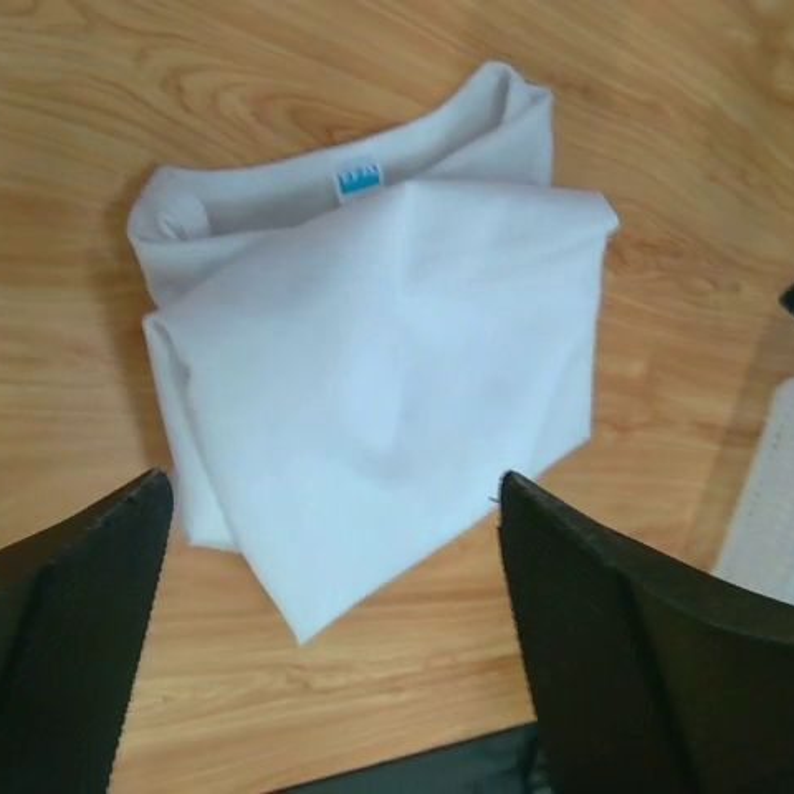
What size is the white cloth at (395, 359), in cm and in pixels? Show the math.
True span: about 20.7 cm
Edges: (329, 150), (452, 538)
Span in the image = sqrt((452 - 329)^2 + (538 - 150)^2) = 407 px
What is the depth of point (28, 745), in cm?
8.0
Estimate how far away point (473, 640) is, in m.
0.45
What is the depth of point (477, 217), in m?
0.31
